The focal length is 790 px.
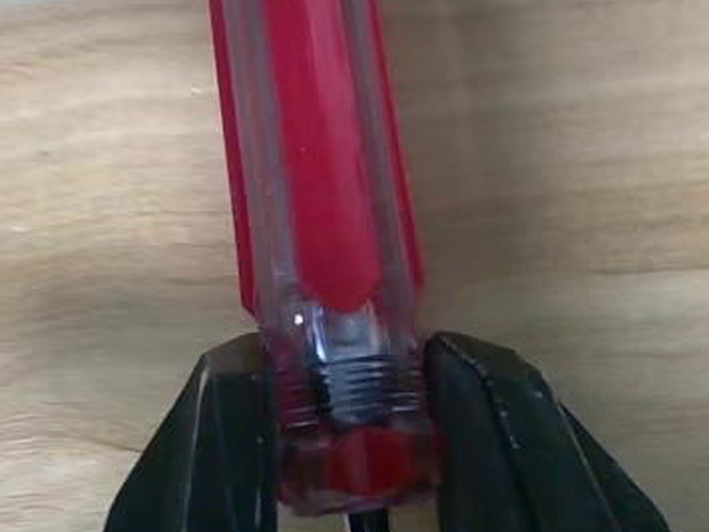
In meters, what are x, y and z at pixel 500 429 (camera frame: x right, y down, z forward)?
(0.014, 0.016, 0.075)

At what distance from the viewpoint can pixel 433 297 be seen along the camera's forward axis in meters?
0.114

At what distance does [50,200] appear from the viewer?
11.8cm

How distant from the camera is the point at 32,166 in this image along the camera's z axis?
0.390 ft

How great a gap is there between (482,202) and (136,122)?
0.054 meters

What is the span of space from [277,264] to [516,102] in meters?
0.048

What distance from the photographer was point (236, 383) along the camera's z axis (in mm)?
83

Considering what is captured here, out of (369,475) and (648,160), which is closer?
(369,475)

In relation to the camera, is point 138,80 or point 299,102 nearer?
point 299,102

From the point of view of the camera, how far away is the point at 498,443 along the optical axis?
0.244 ft

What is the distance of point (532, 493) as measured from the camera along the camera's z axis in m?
0.069

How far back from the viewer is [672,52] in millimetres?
124

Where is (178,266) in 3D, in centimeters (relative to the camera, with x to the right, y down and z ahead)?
(-2.6, 0.0, 11.6)

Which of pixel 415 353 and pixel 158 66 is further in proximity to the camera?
pixel 158 66

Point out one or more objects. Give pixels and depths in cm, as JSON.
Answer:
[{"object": "small red-handled screwdriver", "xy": [315, 114], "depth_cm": 9.7}]

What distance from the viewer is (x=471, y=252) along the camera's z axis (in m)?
0.115

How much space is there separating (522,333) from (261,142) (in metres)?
0.045

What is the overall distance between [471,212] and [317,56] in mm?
34
